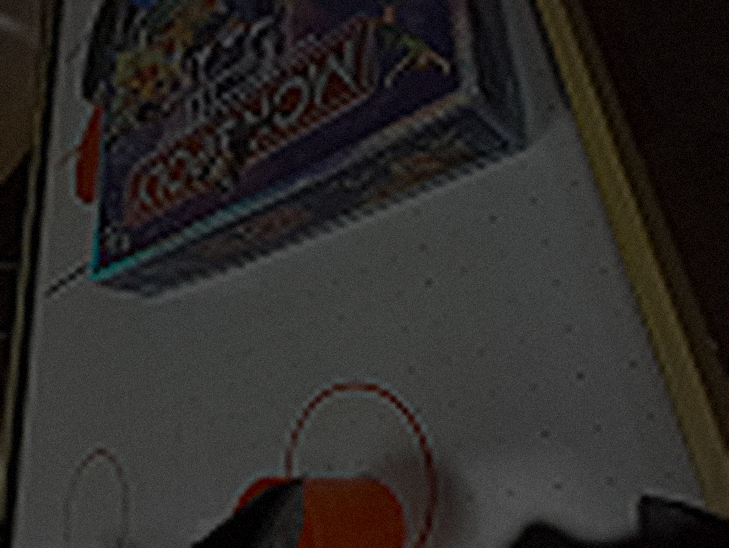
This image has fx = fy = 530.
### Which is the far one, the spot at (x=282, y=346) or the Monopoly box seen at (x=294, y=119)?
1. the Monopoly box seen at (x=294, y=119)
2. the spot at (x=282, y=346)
2. the spot at (x=282, y=346)

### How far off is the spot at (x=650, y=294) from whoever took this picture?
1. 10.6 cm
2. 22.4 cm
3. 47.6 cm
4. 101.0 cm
2. 22.4 cm

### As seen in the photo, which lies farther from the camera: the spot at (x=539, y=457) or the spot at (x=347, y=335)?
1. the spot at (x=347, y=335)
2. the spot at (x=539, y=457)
1. the spot at (x=347, y=335)

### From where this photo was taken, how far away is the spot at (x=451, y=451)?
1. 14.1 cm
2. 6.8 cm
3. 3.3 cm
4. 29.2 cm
4. 29.2 cm

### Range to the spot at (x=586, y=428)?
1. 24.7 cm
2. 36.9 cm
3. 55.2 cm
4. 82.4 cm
1. 24.7 cm

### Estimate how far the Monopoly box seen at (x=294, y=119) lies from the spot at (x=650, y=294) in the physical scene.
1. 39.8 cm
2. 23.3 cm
2. 23.3 cm

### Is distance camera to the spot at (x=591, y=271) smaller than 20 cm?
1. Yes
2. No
2. No

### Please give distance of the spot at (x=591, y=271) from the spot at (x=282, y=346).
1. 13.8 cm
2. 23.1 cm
2. 23.1 cm

